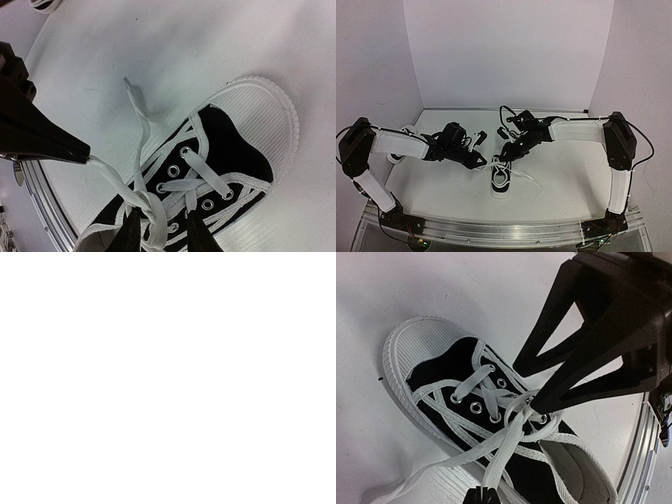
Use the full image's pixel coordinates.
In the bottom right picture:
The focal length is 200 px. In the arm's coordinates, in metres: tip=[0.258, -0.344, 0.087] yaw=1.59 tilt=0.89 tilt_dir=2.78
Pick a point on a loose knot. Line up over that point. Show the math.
Loose knot: at (520, 408)
Where the gripper would land: (445, 481)
Error right in the picture: about 0.031 m
Error up in the picture: about 0.051 m
Picture right, in the arm's axes = (cos(yaw), sin(yaw)) = (cos(1.59), sin(1.59)) = (-0.019, 1.000)
Picture up, in the arm's axes = (-sin(yaw), cos(yaw)) = (-1.000, -0.019)
Move = error right * picture right + error up * picture up = 0.031 * (-0.019, 1.000) + 0.051 * (-1.000, -0.019) = (-0.052, 0.030) m
New position = tip + move = (0.258, -0.344) + (-0.052, 0.030) = (0.206, -0.314) m
Distance to move = sqrt((-0.052)^2 + 0.030^2) = 0.060 m
Lined up before moving (within 0.02 m)? 0.060 >= 0.02, so no
